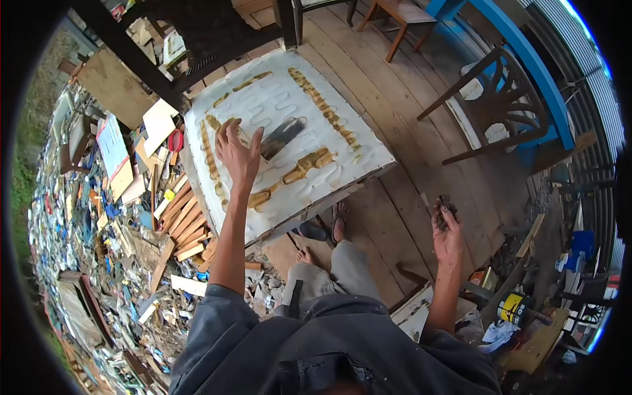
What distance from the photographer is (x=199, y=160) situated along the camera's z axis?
0.46m

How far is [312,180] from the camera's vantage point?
0.47 meters

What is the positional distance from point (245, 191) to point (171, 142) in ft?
4.83

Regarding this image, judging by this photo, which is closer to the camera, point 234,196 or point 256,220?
point 234,196

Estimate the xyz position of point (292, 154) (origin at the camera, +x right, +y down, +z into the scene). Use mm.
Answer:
(-66, -91, 463)

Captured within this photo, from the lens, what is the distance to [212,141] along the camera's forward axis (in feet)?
1.49

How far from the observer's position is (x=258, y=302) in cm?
136.3

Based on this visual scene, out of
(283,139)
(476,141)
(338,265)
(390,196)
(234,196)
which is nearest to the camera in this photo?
(234,196)

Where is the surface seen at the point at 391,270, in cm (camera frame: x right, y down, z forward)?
(48.2, 52.8, 126.5)

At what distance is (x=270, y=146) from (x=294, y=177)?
0.296ft

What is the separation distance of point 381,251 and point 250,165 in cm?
115.9

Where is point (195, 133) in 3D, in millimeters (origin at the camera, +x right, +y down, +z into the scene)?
(-349, -164, 466)

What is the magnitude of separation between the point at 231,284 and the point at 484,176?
1.97 m

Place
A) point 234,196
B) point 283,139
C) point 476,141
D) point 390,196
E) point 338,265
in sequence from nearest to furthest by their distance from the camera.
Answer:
point 234,196 → point 283,139 → point 338,265 → point 476,141 → point 390,196

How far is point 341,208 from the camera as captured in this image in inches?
49.15

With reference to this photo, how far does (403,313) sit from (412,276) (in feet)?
0.94

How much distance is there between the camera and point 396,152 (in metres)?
1.38

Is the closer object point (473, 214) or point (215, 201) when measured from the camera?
point (215, 201)

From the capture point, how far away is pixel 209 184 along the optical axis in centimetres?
45.8

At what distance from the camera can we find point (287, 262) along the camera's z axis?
1248 mm

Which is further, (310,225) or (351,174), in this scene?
(310,225)

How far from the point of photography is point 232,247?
34.0cm

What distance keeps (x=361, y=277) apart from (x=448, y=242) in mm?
344
